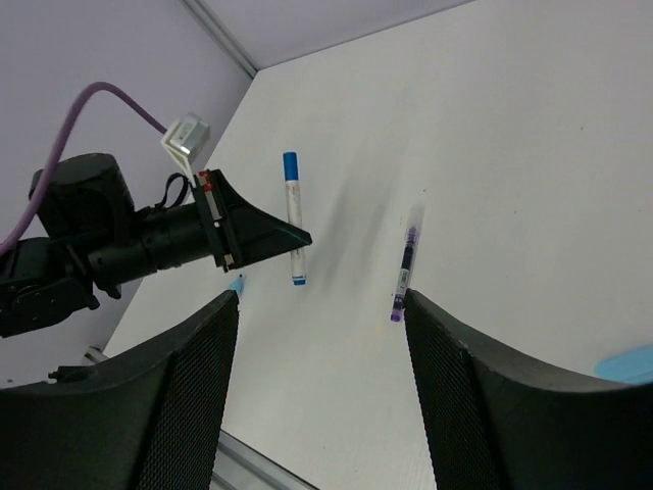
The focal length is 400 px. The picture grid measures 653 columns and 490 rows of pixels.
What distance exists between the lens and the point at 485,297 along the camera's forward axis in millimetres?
379

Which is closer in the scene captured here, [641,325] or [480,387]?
[480,387]

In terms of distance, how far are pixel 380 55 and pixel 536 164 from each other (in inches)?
15.19

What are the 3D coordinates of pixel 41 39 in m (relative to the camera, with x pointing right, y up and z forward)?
(-0.482, 0.352, 0.672)

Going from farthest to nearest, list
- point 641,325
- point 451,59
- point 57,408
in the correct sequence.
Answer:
point 451,59 > point 641,325 > point 57,408

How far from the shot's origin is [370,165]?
559 millimetres

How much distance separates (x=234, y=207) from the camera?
1.254 ft

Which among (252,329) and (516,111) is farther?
(252,329)

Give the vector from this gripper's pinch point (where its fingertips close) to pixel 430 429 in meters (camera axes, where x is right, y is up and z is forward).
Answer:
(0.032, -0.032, -0.034)

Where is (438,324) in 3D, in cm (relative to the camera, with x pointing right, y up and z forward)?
(3.1, -2.1, 10.9)

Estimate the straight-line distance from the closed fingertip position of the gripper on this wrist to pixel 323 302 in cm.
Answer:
34.2

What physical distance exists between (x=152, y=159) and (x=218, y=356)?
0.813 metres

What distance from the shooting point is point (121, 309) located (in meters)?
0.810

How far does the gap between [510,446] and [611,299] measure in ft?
1.069

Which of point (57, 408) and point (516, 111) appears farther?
point (516, 111)

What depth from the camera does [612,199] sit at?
14.06 inches

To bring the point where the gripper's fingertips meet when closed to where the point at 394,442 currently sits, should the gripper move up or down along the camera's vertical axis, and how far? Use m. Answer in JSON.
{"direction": "down", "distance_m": 0.158}

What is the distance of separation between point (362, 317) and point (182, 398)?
14.35 inches

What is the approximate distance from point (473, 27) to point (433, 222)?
34.1 cm

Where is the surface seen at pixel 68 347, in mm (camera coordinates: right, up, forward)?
(-481, -191, 743)

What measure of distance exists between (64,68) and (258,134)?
1.166 feet

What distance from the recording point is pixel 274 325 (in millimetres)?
515

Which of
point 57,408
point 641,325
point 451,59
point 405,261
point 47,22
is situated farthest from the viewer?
point 47,22

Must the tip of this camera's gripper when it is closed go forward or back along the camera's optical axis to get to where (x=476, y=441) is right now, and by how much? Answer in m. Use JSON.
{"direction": "back", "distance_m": 0.069}

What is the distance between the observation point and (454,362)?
3.63 inches

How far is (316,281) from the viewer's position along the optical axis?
0.511 m

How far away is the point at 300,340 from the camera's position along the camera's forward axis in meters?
0.480
